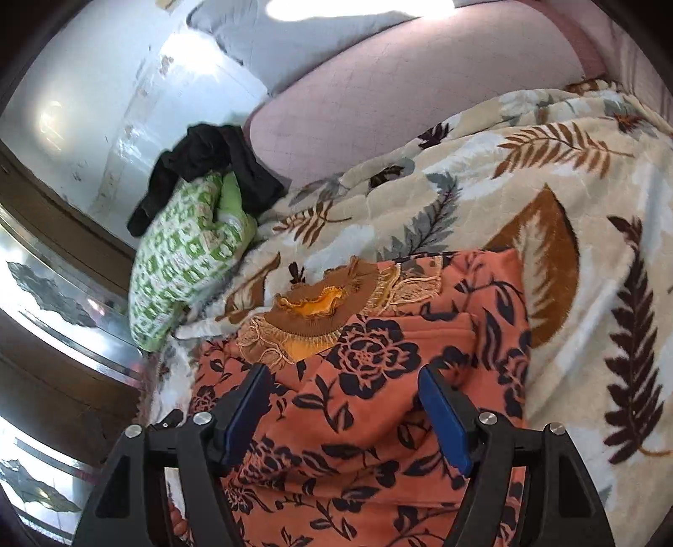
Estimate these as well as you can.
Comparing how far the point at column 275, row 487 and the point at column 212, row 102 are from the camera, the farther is the point at column 212, row 102.
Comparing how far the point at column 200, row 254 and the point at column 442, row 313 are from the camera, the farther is the point at column 200, row 254.
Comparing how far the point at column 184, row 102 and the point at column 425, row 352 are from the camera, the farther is the point at column 184, row 102.
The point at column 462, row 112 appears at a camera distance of 27.3cm.
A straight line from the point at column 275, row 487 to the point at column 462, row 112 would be 51.5cm long.
